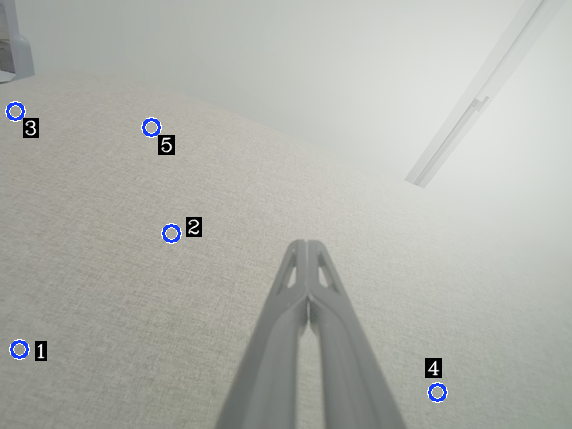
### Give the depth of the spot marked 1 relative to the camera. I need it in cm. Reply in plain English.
It's roughly 14.0 cm from the lens.

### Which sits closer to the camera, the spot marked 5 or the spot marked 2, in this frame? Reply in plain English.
the spot marked 2

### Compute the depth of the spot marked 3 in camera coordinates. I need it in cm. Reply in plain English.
That's 27.4 cm.

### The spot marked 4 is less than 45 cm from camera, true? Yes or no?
yes

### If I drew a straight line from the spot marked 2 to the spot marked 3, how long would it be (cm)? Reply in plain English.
Best guess: 20.5 cm.

